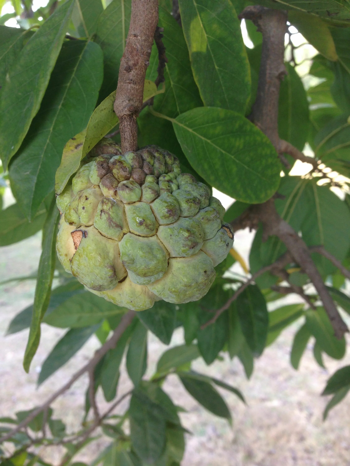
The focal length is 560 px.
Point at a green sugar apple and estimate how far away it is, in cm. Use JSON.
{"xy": [140, 229], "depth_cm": 25.2}
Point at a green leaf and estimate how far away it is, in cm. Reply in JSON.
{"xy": [56, 121], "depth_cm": 31.1}
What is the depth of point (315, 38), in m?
0.351
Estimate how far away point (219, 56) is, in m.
0.324
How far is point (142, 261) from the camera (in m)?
0.250
